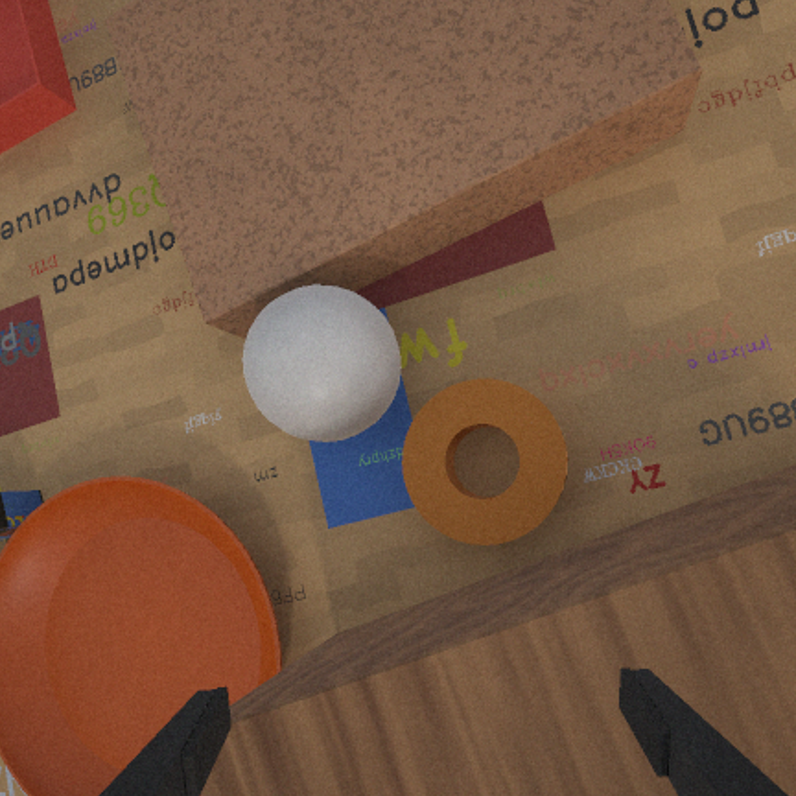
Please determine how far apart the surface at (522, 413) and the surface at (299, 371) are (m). 0.09
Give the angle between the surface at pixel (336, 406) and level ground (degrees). 51
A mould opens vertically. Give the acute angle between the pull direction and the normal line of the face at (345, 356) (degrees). 39
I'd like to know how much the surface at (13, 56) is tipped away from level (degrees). 0
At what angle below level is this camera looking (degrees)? 71
